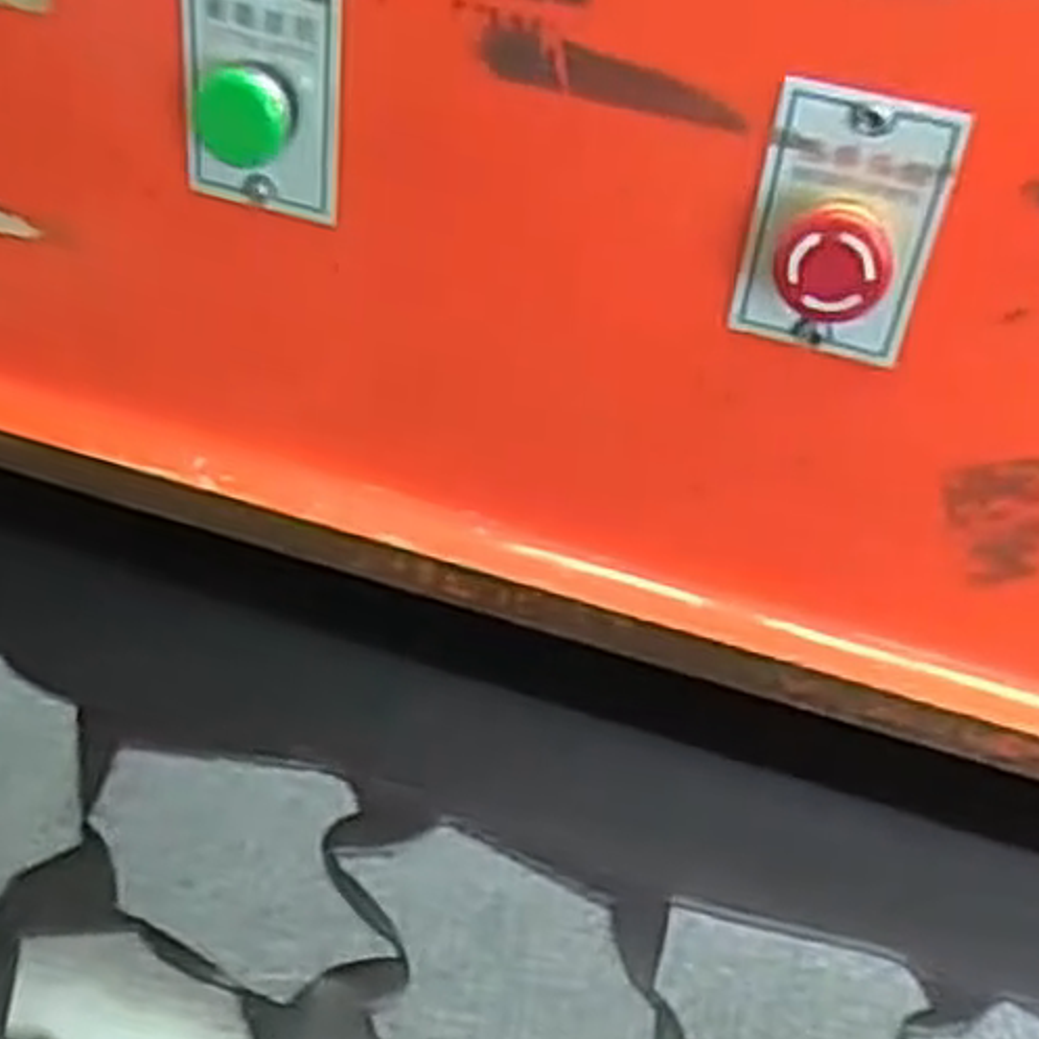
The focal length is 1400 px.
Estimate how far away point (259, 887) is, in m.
0.552
